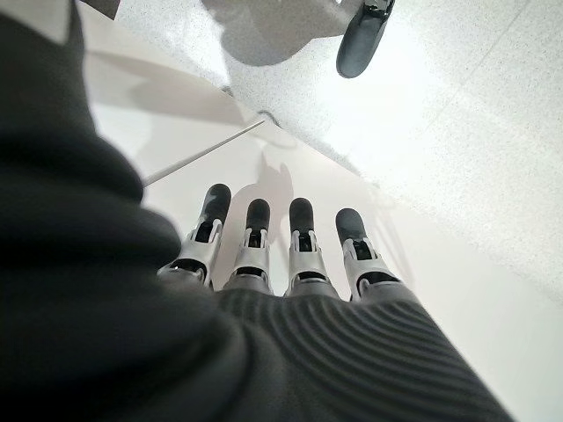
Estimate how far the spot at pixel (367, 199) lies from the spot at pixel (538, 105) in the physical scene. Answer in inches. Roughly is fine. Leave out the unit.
15
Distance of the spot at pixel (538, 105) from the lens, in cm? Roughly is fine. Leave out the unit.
49
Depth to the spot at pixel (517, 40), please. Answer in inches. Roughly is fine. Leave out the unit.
18
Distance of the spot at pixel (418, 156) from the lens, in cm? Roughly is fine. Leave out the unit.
57
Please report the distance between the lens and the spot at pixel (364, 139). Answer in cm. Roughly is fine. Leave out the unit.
58
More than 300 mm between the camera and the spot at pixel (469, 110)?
Yep.
